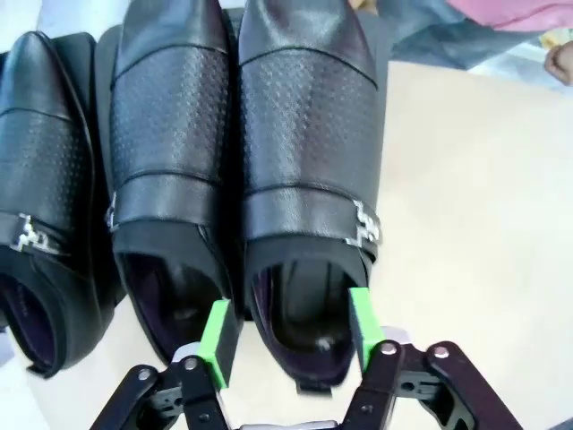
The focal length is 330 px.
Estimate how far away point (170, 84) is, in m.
0.15
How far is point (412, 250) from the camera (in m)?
0.33
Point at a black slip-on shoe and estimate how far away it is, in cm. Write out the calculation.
Location: (311, 111)
Endpoints: (245, 195), (377, 192)
Span in pixels = √((377 − 245)² + (195 − 192)²) = 132 px
Actual span ≈ 6.6 cm
Depth = focal length × actual span ÷ span in pixels = 330 × 6.6 ÷ 132 = 16.5 cm
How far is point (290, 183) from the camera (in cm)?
14.2
